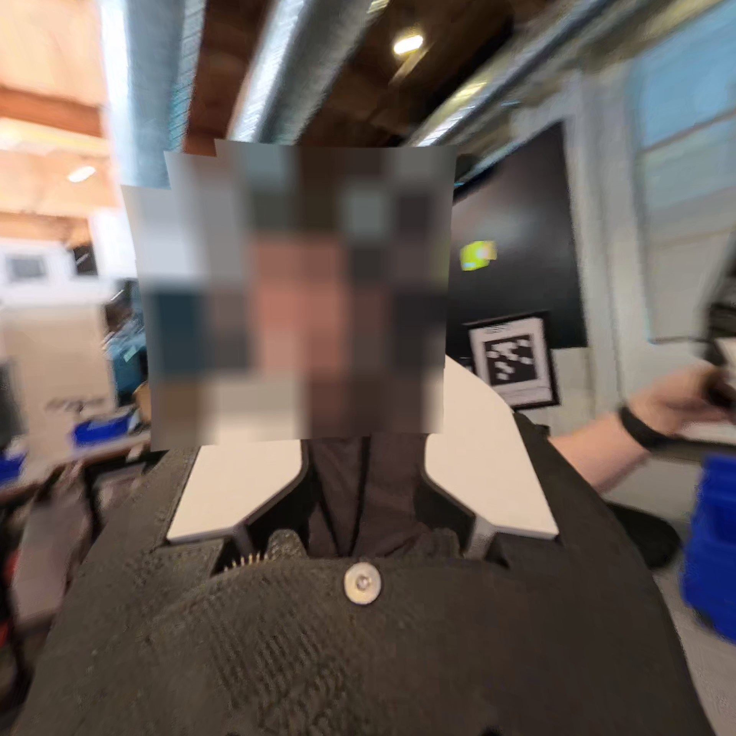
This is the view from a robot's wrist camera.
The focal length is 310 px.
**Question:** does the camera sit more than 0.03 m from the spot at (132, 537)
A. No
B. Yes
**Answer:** B

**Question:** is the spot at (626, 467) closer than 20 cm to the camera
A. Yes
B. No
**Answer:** B

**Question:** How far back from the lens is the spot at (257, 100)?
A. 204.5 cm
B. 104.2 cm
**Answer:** A

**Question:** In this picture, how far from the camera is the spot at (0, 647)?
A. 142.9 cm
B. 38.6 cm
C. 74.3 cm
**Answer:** A

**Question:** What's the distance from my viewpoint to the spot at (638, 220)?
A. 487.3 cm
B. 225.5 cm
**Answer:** B

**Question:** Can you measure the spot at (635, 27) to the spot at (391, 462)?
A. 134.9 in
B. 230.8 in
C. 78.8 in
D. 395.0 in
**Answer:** A

